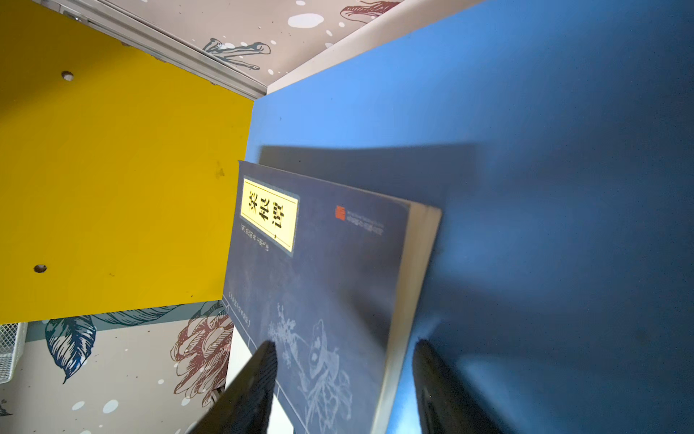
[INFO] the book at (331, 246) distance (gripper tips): 0.042 m
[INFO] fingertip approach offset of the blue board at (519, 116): 0.024 m
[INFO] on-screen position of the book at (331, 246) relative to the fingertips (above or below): above
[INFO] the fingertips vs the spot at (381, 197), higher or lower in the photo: lower
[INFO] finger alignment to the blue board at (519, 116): right 0.059 m, up 0.078 m
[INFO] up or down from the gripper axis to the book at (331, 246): up
